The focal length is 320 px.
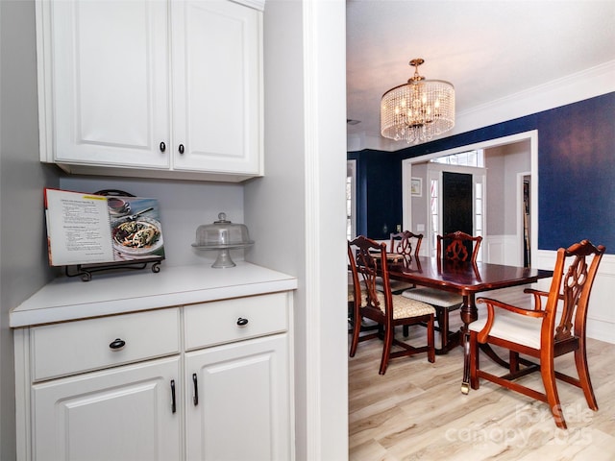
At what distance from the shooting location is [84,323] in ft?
3.19

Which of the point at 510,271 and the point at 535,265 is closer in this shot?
the point at 510,271

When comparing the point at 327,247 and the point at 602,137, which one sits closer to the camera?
the point at 327,247

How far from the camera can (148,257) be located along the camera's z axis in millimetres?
1511

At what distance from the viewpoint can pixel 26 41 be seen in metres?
1.05

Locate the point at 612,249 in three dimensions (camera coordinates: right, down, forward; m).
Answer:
(2.84, 0.17, 2.98)

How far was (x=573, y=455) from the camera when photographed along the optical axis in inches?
59.6

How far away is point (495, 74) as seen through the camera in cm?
313

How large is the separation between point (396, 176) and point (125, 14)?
4504mm

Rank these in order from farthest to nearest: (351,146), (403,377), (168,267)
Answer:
(351,146) > (403,377) > (168,267)

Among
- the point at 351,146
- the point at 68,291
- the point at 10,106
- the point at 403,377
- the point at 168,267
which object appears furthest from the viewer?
the point at 351,146

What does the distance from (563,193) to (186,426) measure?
3.88 meters

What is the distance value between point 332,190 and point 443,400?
5.33 ft

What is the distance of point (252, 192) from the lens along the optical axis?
1739 mm

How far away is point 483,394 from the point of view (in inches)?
80.6

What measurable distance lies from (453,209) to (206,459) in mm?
5554

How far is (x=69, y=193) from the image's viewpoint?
130 cm

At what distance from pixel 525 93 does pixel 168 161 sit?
386 centimetres

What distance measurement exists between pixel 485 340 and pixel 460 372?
0.51m

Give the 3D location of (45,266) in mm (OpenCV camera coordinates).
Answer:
(-1026, 141, 1253)

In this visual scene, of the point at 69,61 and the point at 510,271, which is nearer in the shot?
the point at 69,61

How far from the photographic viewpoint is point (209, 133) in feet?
4.79

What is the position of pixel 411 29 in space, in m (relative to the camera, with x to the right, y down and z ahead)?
(0.77, -1.49, 2.37)
